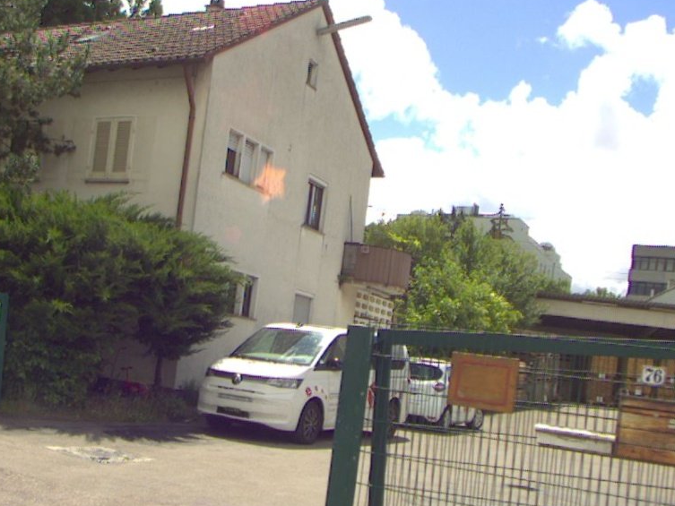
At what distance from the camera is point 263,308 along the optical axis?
20.3m

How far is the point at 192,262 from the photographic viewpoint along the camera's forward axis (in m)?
14.4

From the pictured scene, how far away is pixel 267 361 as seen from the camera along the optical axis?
14276 millimetres

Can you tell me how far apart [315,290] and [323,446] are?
8776 mm

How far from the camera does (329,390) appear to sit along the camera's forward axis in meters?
14.4

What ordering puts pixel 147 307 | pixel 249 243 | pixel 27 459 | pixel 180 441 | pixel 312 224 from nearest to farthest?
1. pixel 27 459
2. pixel 180 441
3. pixel 147 307
4. pixel 249 243
5. pixel 312 224

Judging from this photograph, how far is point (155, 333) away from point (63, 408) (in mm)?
2285

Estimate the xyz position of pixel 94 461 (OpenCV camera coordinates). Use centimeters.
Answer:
(-272, 224, 953)

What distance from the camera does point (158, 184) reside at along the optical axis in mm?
18078

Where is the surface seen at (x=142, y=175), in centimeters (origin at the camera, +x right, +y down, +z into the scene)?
(-405, -156, 1828)

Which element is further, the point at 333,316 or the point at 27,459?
the point at 333,316

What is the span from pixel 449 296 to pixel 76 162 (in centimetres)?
1563

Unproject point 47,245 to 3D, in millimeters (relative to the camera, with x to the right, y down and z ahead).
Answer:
(-4379, -134, 13081)

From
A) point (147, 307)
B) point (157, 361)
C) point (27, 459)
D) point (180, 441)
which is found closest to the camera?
point (27, 459)

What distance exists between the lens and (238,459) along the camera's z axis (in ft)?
36.9

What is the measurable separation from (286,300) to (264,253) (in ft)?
5.19

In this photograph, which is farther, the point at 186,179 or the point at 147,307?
the point at 186,179

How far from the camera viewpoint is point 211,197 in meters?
18.1

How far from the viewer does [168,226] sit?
15.3m

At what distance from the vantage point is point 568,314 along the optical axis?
43.7 m

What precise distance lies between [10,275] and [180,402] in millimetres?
3959

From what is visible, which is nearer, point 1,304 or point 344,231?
point 1,304

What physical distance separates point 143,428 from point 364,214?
12.7 m
